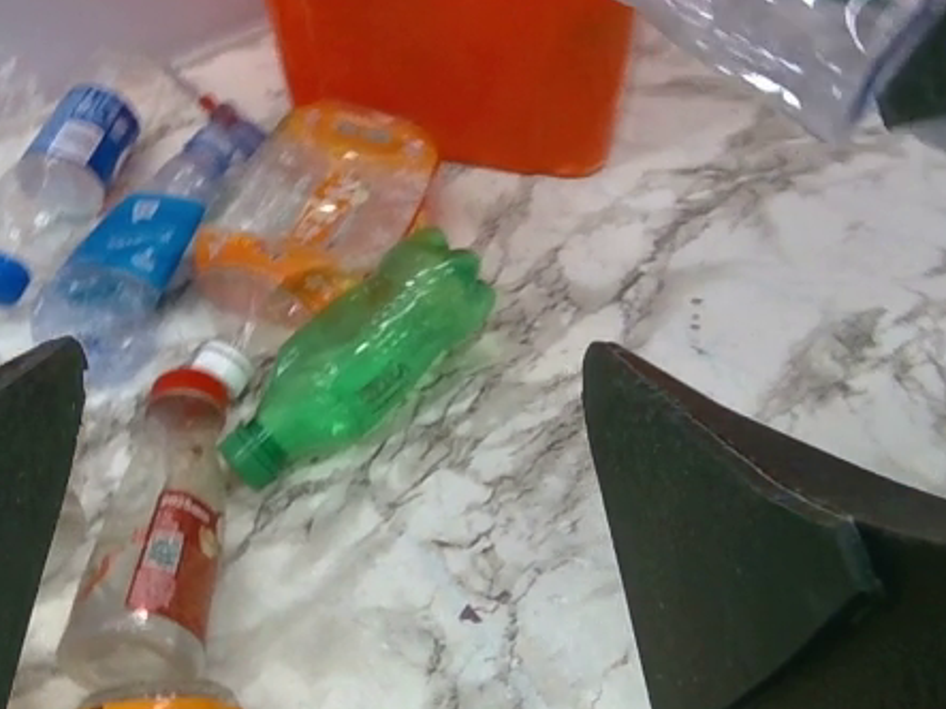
Question: Suppose the picture were reflected as in a mirror. Where would the blue-capped bottle at (52,193) sit relative to the gripper, left or right?
Answer: right

Question: Which side of the blue-capped bottle at (52,193) needs a block so the green bottle at (355,361) can't slide sideways into it, right or left, from the camera's view?
Answer: right

Question: Trimming the picture strip by strip from its bottom, does the green bottle at (355,361) survive longer than the blue-capped bottle at (52,193)?
Answer: no

